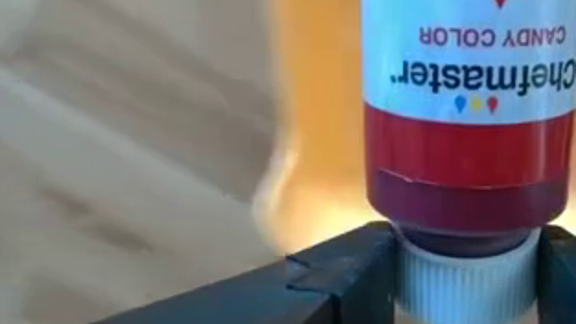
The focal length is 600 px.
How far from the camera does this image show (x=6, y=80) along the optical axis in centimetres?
29.0

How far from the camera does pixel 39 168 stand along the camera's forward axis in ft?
1.01

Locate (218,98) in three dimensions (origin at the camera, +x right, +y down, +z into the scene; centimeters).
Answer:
(-2.8, -2.7, 26.9)

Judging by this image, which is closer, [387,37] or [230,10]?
[387,37]

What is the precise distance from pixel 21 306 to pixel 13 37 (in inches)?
5.84

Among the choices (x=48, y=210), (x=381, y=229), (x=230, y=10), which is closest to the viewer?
(x=381, y=229)

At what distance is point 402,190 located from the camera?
9.1 centimetres

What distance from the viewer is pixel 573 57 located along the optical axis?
0.267 ft

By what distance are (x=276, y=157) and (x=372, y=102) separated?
182 millimetres

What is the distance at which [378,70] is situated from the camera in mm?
90

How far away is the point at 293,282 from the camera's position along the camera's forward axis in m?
0.08

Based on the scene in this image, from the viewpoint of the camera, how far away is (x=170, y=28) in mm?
260

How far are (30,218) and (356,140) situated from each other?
168 millimetres

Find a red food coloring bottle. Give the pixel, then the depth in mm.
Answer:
[477, 19], 77 mm

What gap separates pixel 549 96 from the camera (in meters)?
0.08

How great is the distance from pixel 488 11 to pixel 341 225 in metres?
0.21

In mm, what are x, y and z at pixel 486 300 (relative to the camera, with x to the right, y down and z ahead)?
(32, 22, 93)

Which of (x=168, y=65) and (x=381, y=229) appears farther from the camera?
(x=168, y=65)
